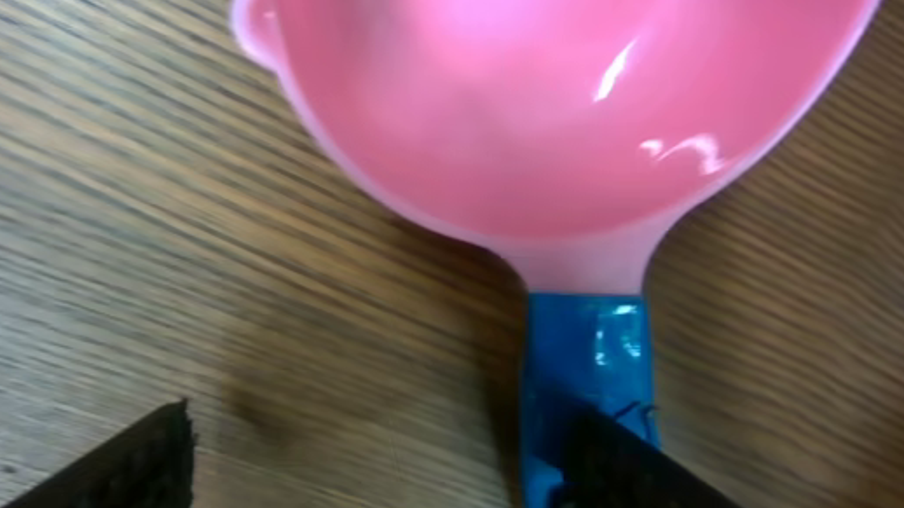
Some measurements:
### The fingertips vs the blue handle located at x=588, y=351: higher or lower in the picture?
lower

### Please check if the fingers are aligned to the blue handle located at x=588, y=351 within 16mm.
no

